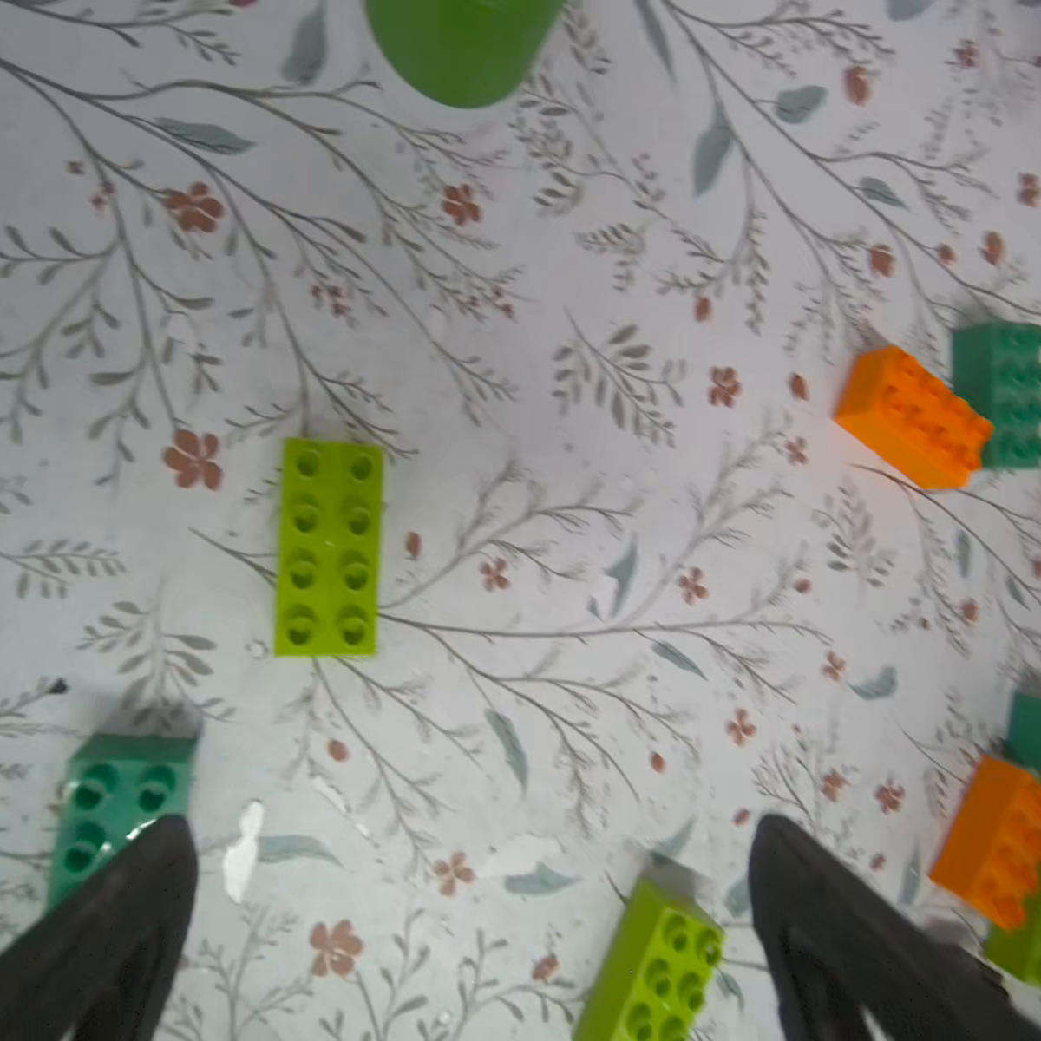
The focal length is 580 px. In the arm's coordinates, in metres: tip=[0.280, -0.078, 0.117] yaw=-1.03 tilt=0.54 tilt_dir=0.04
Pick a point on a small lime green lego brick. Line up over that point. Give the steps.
Small lime green lego brick: at (644, 1003)
Spot straight below the gripper: (388, 664)
Error right in the image ≈ 0.092 m
Error up in the image ≈ -0.122 m
Image right, in the arm's axes = (cos(yaw), sin(yaw)) = (cos(-1.03), sin(-1.03)) = (0.515, -0.857)
Image up, in the arm's axes = (-sin(yaw), cos(yaw)) = (0.857, 0.515)
Move = error right · image right + error up · image up = 0.092 · (0.515, -0.857) + (-0.122) · (0.857, 0.515) = (-0.057, -0.142) m
Target = tip + move = (0.280, -0.078) + (-0.057, -0.142) = (0.223, -0.220) m
Length of the move = √((-0.057)² + (-0.142)²) = 0.153 m
Already lined up (within 0.02 m)? 0.153 ≥ 0.02, so no
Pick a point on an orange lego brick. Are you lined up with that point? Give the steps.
Orange lego brick: at (905, 414)
Spot straight below the gripper: (388, 664)
Error right in the image ≈ 0.221 m
Error up in the image ≈ 0.090 m
Image right, in the arm's axes = (cos(yaw), sin(yaw)) = (cos(-1.03), sin(-1.03)) = (0.515, -0.857)
Image up, in the arm's axes = (-sin(yaw), cos(yaw)) = (0.857, 0.515)
Move = error right · image right + error up · image up = 0.221 · (0.515, -0.857) + 0.090 · (0.857, 0.515) = (0.191, -0.143) m
Target = tip + move = (0.280, -0.078) + (0.191, -0.143) = (0.471, -0.221) m
Length of the move = √(0.191² + (-0.143)²) = 0.239 m
Lined up (within 0.02 m)? 0.239 ≥ 0.02, so no
